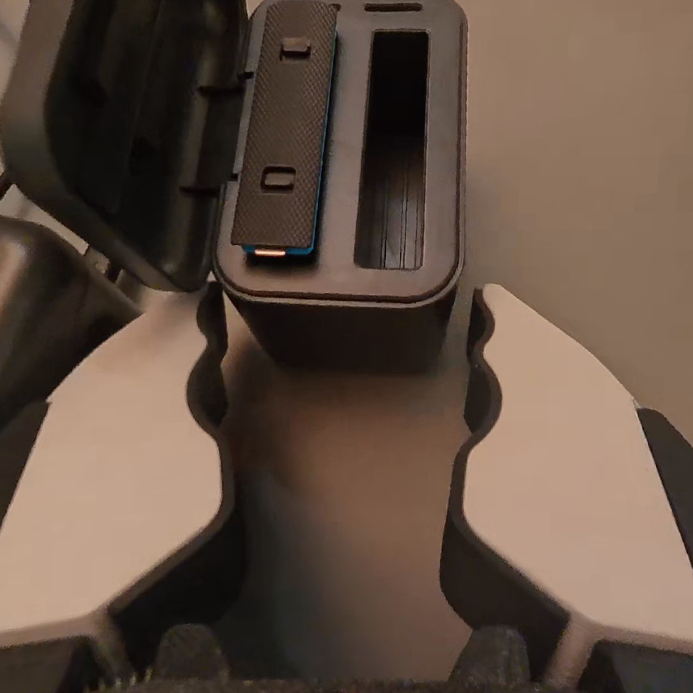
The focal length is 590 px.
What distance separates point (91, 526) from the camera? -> The camera is 71 millimeters from point (91, 526).
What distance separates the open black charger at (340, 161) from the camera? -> The camera is 113 millimeters from the open black charger at (340, 161).
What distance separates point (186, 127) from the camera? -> The camera is 114 millimeters from point (186, 127).
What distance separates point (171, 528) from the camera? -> The camera is 71 millimeters from point (171, 528).
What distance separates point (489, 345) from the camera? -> The camera is 104 millimeters from point (489, 345).
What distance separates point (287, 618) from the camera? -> The camera is 135 millimeters from point (287, 618).
